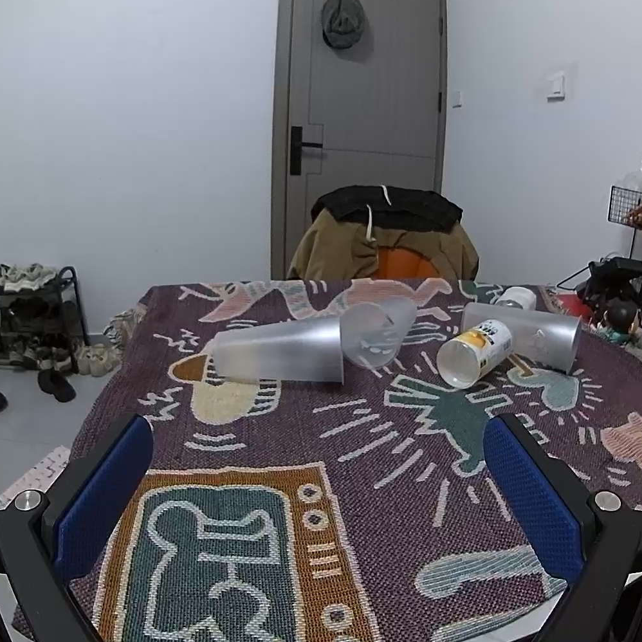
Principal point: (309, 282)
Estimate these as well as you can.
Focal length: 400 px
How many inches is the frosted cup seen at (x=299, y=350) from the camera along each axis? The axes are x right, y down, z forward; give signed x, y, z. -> [-0.7, 2.3, 17.4]
